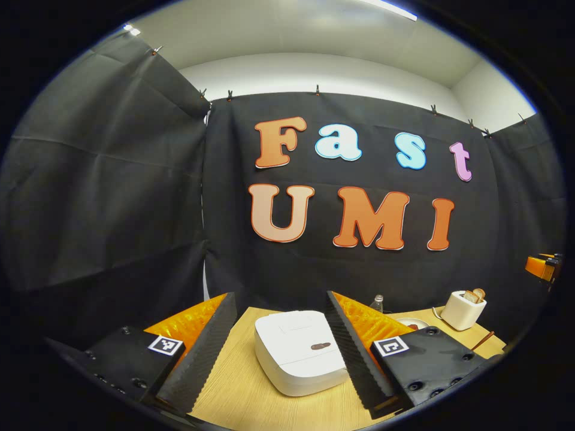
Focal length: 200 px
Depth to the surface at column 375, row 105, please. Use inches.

34.1 in

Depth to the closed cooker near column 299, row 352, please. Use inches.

12.5 in

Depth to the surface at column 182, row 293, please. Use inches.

30.7 in

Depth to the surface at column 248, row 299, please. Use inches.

41.3 in

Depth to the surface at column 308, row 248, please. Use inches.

35.9 in

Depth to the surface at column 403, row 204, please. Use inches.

32.0 in

